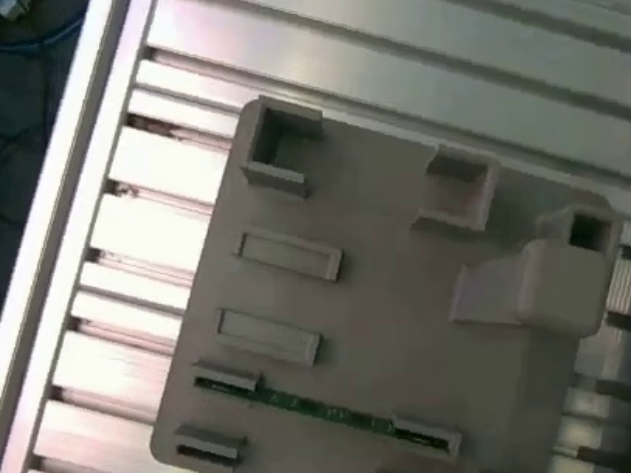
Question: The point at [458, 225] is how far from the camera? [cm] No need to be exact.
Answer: ~30 centimeters

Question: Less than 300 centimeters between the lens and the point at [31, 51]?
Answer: yes

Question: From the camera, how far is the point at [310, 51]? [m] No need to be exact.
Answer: ~0.36 meters

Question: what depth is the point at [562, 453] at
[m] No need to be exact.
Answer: ~0.33 meters

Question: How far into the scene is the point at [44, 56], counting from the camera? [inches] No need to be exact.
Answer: ~47 inches

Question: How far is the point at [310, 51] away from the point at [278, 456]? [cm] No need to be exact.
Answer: ~23 centimeters

